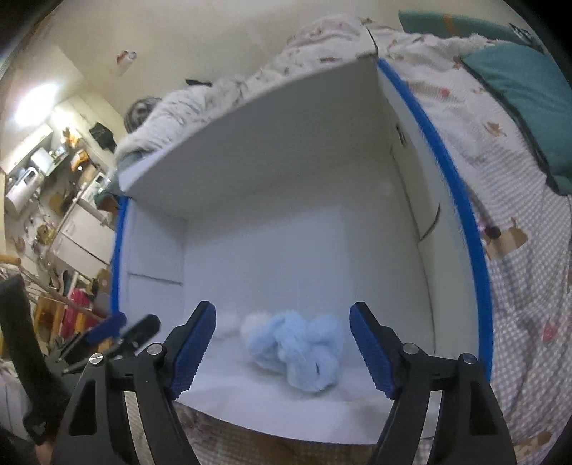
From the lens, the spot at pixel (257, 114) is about 163 millimetres away.
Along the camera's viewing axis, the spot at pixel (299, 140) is 197 millimetres out.
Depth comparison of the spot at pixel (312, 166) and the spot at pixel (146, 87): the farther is the spot at pixel (146, 87).
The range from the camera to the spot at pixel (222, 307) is 263 millimetres.
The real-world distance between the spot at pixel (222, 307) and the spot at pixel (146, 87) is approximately 1747 millimetres.
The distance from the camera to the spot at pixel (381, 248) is 193 millimetres.
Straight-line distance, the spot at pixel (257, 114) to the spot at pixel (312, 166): 95 millimetres.
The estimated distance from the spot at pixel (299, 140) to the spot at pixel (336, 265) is 128 millimetres.
